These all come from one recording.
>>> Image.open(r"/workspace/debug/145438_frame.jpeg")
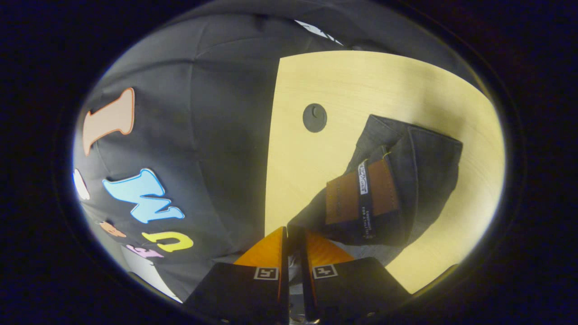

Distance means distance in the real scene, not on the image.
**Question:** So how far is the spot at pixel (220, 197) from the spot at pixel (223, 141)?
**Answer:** 281 millimetres

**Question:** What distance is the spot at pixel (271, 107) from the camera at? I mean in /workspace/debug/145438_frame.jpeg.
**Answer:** 464 millimetres

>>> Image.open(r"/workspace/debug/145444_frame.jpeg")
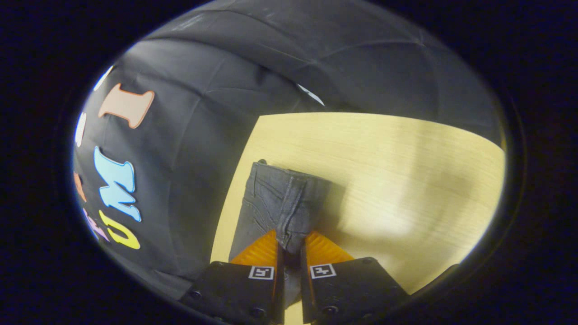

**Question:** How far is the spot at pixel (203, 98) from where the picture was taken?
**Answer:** 395 millimetres

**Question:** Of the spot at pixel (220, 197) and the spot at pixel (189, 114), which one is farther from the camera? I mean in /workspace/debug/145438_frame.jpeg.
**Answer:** the spot at pixel (220, 197)

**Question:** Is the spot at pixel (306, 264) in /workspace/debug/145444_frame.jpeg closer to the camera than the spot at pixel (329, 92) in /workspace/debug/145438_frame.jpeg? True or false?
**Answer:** true

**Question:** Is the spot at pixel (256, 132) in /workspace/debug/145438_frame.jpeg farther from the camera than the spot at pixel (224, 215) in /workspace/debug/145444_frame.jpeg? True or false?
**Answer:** true

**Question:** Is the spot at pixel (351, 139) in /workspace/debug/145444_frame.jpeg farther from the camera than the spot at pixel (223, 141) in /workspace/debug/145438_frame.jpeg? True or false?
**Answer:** false

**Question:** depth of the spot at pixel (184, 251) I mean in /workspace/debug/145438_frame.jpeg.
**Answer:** 621 millimetres

